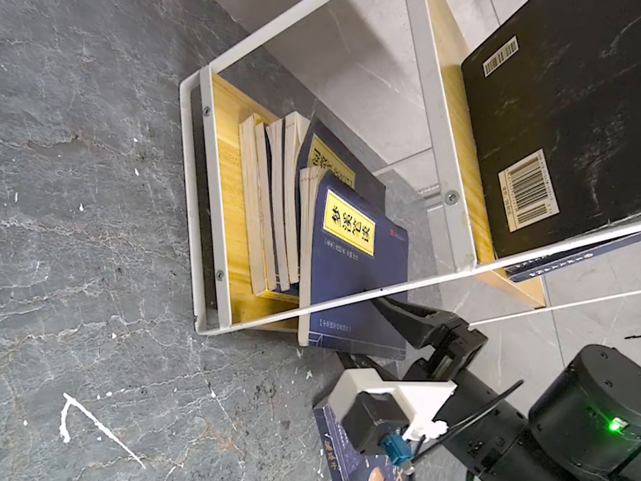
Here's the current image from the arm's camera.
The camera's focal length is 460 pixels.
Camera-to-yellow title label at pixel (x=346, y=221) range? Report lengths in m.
About 0.388 m

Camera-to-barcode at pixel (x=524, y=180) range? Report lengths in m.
About 0.280 m

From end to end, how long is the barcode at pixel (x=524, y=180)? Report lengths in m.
About 0.037 m

